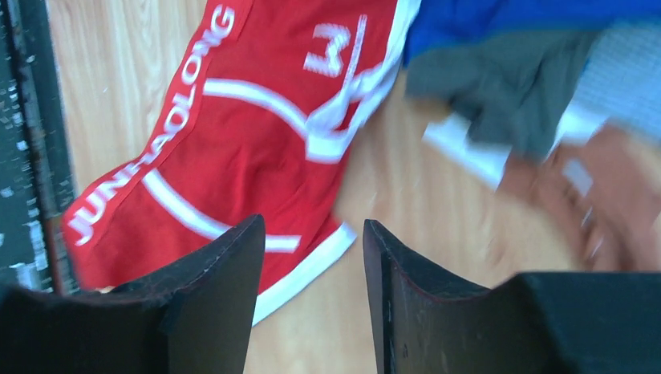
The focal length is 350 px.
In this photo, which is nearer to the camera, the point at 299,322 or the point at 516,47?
the point at 516,47

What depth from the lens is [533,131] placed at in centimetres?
24.8

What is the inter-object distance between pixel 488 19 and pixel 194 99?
0.240 m

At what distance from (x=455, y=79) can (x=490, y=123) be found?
0.140 ft

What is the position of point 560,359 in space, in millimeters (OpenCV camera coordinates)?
(20, 15, 30)

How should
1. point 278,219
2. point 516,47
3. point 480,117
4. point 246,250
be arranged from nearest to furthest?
1. point 246,250
2. point 516,47
3. point 480,117
4. point 278,219

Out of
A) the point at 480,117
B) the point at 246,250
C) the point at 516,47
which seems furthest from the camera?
the point at 480,117

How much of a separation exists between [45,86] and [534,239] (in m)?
0.459

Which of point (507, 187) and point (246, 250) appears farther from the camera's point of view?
point (507, 187)

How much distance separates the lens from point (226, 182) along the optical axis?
0.874 ft

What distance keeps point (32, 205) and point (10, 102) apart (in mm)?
91

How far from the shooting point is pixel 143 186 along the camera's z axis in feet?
0.852

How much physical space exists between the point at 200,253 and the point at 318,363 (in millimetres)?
253

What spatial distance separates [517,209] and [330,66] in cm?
20.4

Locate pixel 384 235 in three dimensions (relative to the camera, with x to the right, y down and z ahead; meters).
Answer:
(0.018, 0.017, 0.118)

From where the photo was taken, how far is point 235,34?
0.909 ft

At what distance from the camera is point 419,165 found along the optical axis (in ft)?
0.982

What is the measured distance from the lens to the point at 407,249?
0.103m

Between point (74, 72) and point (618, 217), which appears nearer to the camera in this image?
point (618, 217)

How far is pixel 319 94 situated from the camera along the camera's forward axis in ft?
0.918

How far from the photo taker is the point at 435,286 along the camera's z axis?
0.076 metres

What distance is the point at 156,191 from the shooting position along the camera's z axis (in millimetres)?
259

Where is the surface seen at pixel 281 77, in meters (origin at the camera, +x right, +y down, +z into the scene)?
(-0.039, -0.088, 0.276)
